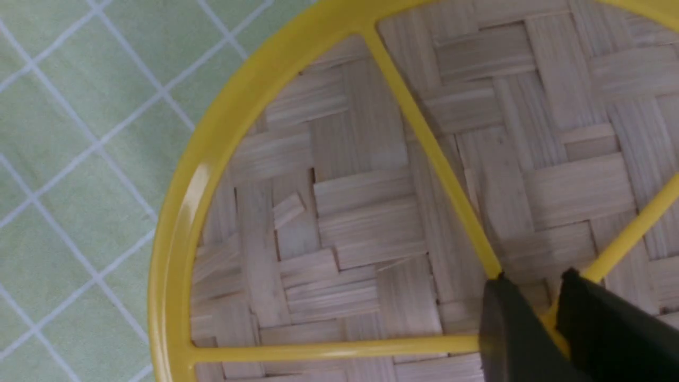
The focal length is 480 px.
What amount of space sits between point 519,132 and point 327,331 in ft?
0.258

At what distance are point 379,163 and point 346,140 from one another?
12 millimetres

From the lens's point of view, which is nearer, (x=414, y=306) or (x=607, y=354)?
(x=607, y=354)

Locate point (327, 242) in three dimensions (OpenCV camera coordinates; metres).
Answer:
(-0.007, 0.012, 0.139)

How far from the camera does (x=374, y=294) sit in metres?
0.137

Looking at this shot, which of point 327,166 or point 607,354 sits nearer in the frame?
point 607,354

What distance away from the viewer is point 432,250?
0.449ft

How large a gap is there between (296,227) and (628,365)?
0.287 feet

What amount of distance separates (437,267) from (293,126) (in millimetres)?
59

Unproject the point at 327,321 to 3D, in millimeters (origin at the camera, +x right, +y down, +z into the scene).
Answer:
(-6, 35, 138)

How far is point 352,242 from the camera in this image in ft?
0.454

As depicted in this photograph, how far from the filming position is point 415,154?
0.456 feet

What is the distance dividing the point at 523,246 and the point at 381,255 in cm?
4.0

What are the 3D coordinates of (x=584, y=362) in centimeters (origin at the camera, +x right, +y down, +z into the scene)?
(4.8, 3.3, 9.8)

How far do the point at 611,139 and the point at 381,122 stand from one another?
6.4cm

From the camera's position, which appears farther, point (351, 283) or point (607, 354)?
point (351, 283)

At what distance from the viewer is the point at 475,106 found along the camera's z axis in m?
0.138

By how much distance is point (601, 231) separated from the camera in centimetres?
13.3

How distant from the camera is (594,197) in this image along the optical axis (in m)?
0.134

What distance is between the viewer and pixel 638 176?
0.438 feet

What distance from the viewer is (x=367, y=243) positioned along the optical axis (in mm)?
138
